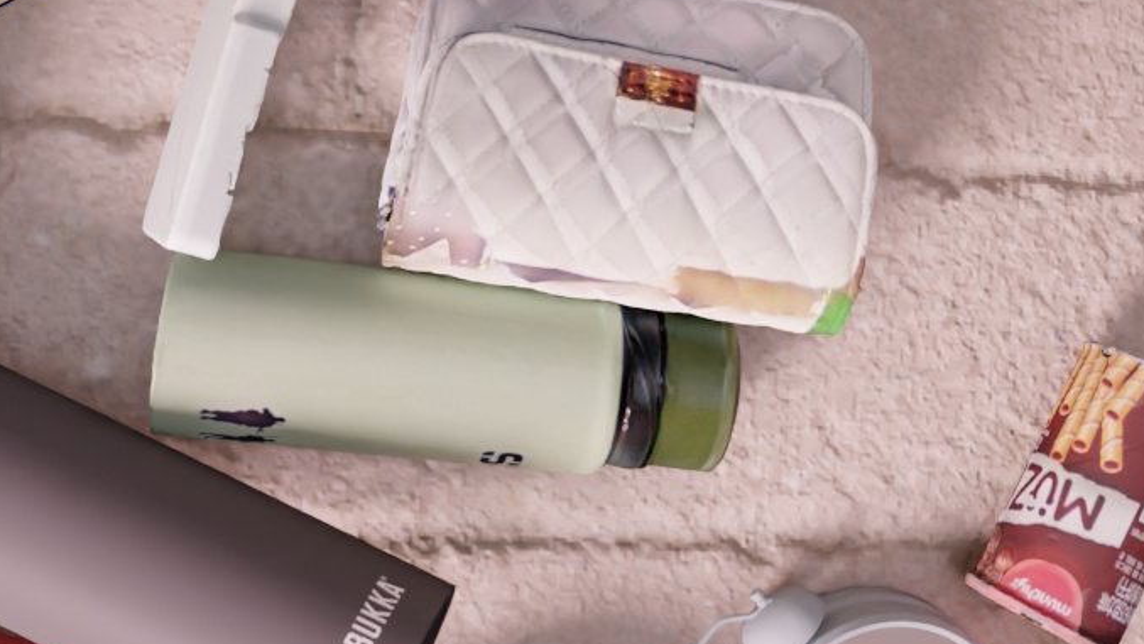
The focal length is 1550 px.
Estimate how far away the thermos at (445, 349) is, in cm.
63.3
